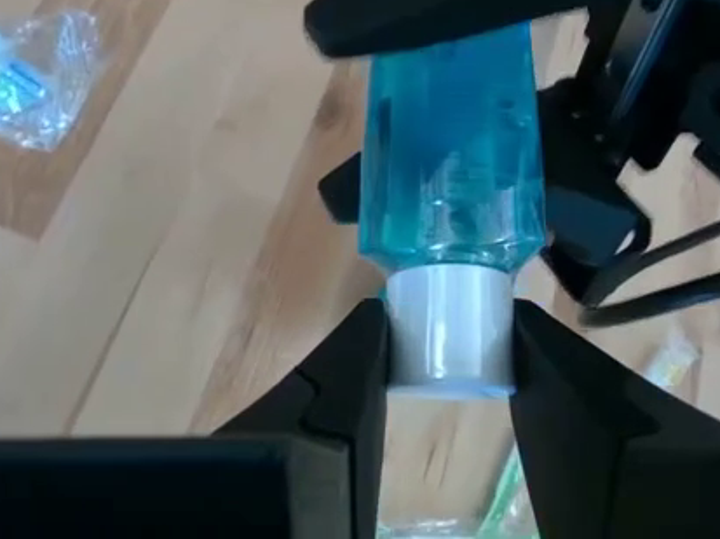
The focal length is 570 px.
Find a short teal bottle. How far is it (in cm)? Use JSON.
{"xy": [452, 232], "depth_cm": 9.5}
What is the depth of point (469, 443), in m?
0.30
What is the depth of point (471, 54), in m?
0.10
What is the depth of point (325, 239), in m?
0.29
